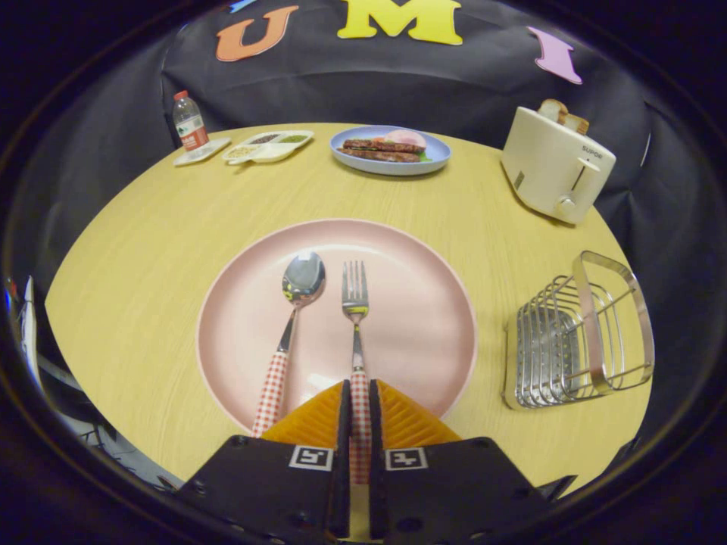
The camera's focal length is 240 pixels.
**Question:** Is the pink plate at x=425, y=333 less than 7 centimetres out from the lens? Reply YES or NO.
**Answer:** NO

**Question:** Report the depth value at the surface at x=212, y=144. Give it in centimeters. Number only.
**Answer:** 43.0

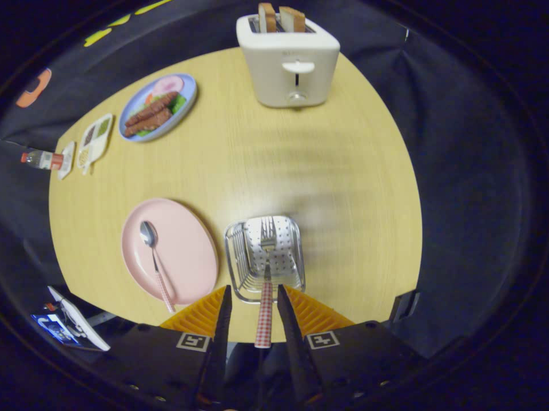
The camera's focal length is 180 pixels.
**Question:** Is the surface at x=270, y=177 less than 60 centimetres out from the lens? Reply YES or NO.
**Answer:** YES

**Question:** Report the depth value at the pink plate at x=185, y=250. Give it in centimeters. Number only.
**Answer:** 26.9

